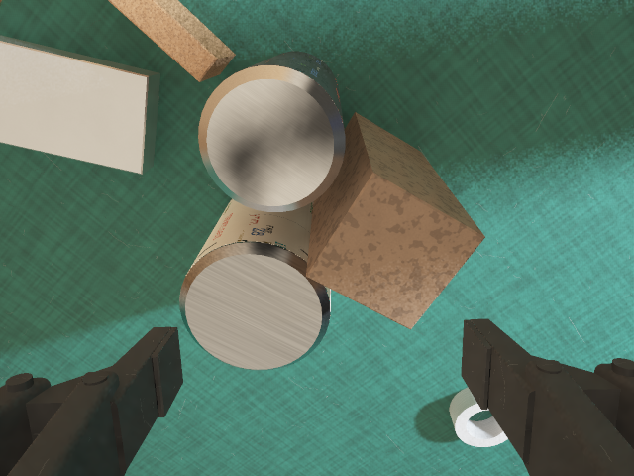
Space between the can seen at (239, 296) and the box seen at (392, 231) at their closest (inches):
0.3
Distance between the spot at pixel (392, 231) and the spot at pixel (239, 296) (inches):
3.3
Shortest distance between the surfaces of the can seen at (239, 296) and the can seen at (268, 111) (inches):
1.0
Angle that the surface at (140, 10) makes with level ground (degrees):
0
